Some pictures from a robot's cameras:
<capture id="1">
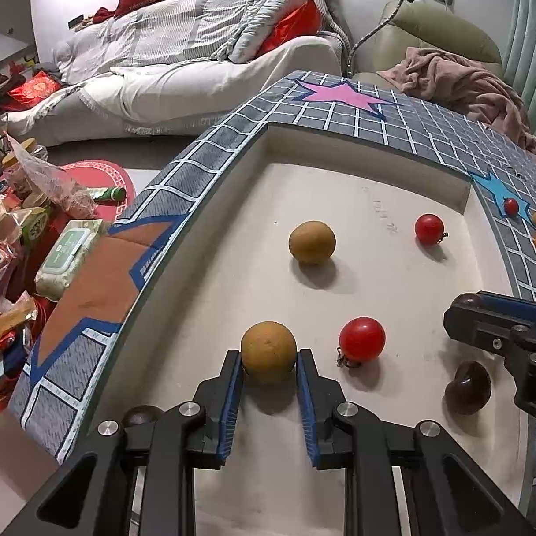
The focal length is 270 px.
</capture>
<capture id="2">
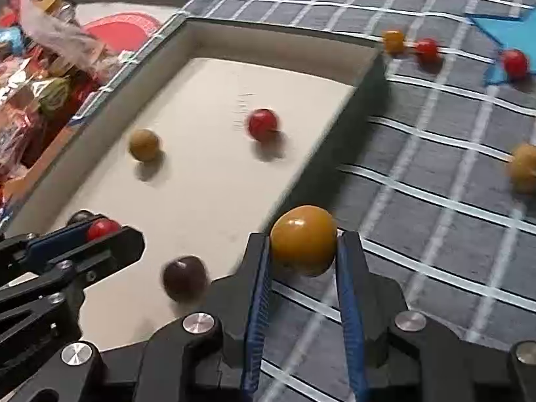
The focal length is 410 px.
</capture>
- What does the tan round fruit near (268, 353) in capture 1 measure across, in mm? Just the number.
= 23
